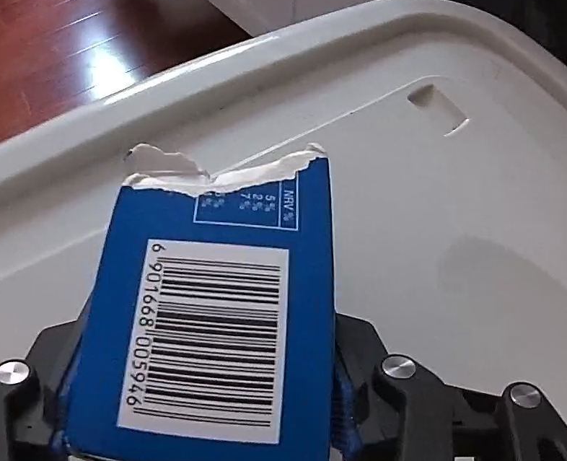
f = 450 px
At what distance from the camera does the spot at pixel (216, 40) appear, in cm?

83.2 cm

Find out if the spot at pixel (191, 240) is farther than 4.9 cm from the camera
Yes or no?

yes

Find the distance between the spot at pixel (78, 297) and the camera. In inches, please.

5.6 in

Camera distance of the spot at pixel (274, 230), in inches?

3.7 in

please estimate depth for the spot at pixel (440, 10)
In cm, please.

23.7 cm

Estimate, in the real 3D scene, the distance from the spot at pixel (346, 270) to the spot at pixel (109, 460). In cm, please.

10.7 cm

